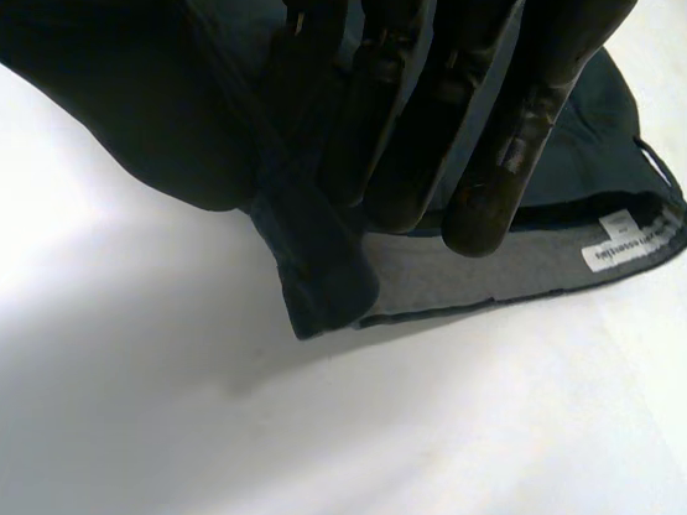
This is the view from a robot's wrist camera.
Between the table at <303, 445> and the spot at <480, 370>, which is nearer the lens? table at <303, 445>
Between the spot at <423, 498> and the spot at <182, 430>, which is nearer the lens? spot at <182, 430>
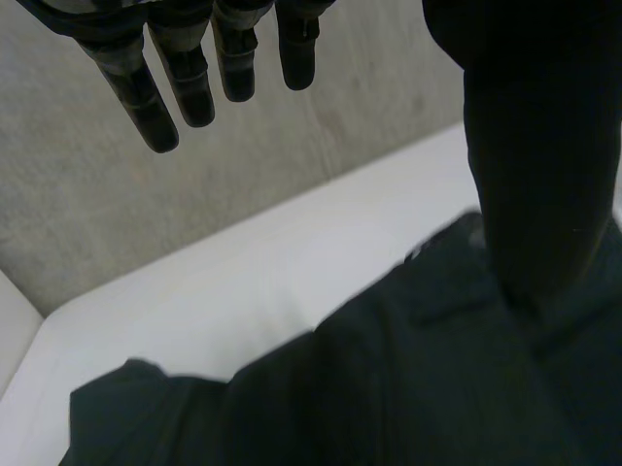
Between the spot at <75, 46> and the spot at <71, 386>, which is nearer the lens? spot at <71, 386>
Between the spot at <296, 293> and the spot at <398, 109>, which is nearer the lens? spot at <296, 293>
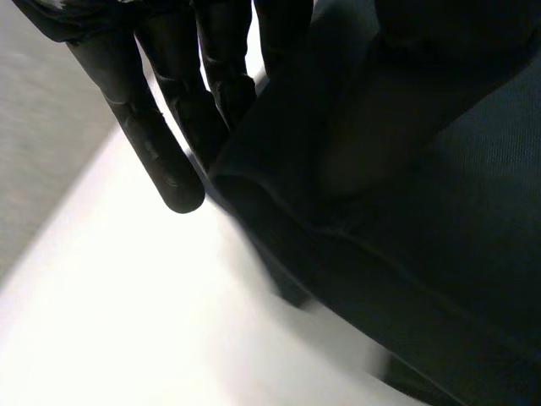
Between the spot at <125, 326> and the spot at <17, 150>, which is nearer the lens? spot at <125, 326>
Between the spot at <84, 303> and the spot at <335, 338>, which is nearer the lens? spot at <335, 338>
